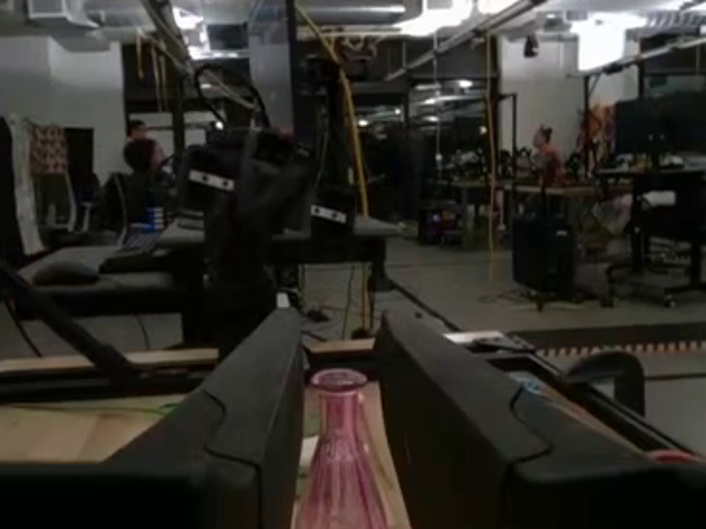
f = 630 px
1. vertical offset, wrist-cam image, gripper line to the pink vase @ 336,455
Down: 0.190 m.
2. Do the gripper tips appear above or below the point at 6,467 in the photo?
Above.
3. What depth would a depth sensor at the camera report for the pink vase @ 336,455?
Approximately 0.356 m.
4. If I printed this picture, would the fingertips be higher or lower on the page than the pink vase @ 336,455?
Higher.
